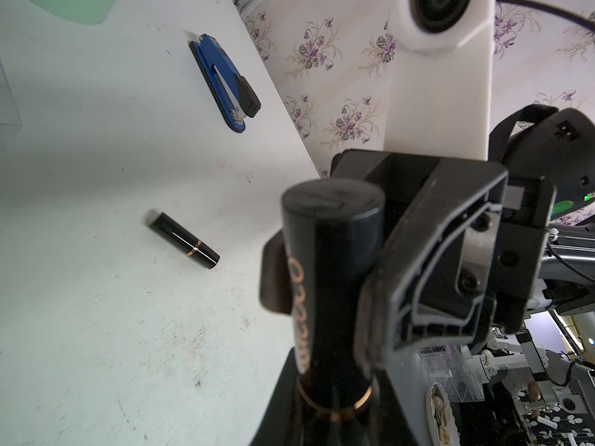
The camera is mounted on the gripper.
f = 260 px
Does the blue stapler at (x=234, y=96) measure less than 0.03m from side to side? No.
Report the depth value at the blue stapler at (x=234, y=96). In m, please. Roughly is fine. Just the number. 0.44
